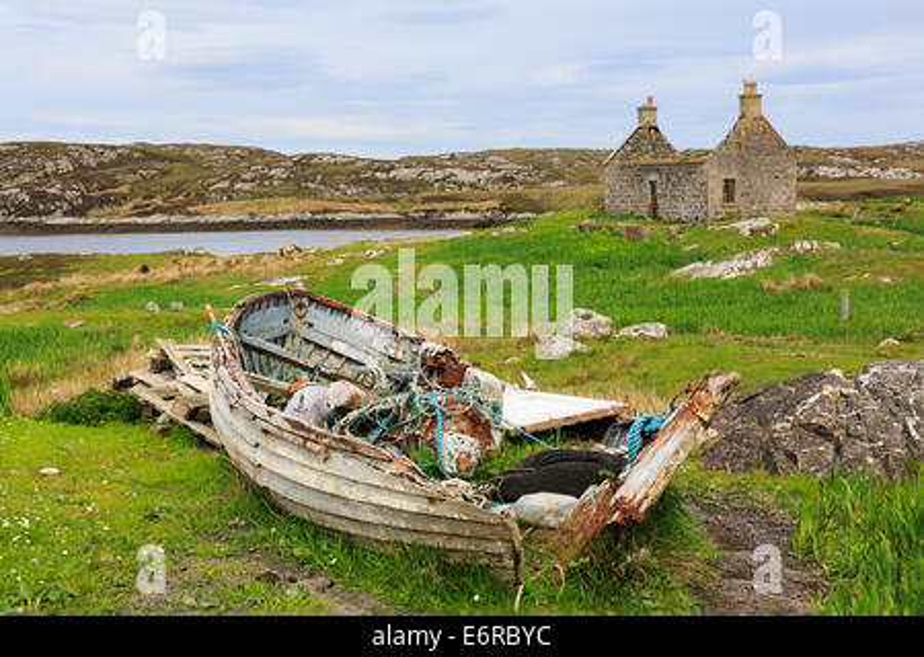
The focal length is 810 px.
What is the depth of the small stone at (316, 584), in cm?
816.8
